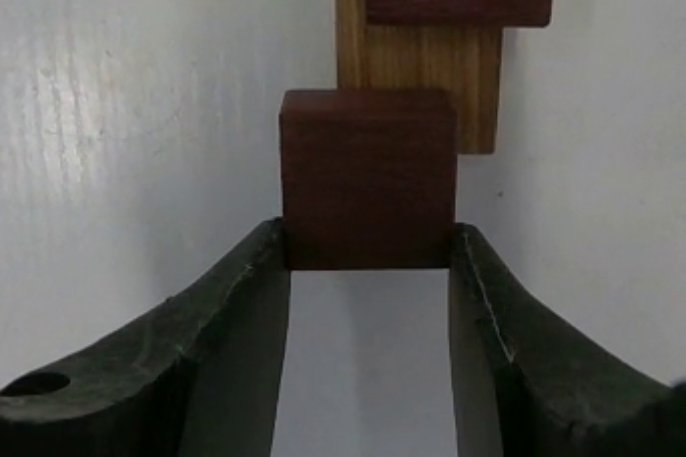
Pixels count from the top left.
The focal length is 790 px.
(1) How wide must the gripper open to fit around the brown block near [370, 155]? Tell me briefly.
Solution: About 2.9 cm across.
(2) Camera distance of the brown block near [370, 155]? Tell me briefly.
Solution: I'd say 13.5 cm.
